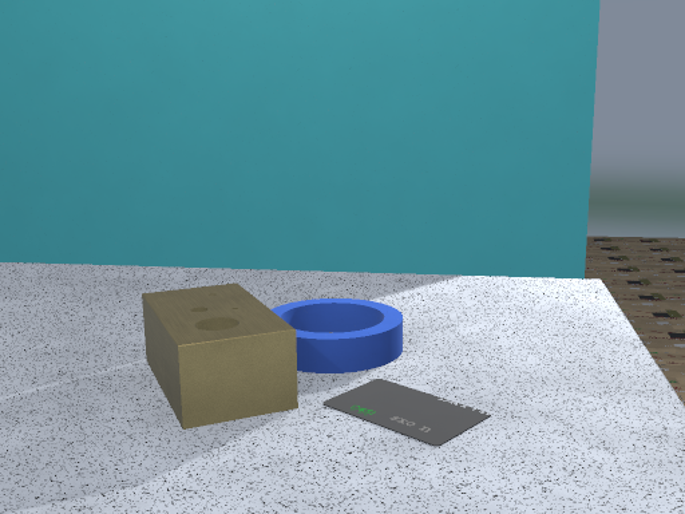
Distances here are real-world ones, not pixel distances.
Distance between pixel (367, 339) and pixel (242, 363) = 10.5 centimetres
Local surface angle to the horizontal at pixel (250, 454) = 0 degrees
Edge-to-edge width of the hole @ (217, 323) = 2.6 centimetres
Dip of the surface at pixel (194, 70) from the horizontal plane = 90 degrees
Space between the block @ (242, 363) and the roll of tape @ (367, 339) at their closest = 0.9 centimetres
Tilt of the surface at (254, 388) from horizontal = 90 degrees
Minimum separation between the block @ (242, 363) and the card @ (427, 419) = 1.6 centimetres
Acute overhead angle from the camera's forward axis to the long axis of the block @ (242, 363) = 23 degrees
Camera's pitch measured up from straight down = 78 degrees
